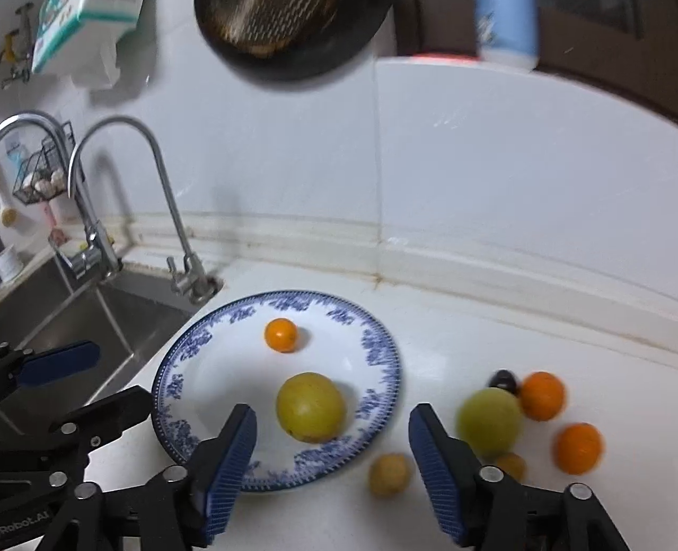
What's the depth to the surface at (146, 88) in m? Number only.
0.374
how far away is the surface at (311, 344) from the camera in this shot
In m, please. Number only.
0.300
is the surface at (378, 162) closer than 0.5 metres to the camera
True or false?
True.
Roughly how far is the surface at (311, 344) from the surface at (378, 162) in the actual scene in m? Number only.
0.196
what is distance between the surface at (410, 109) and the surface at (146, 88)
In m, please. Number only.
0.388
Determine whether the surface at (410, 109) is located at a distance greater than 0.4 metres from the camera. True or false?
False.
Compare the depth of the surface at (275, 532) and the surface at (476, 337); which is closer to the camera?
surface at (275, 532)
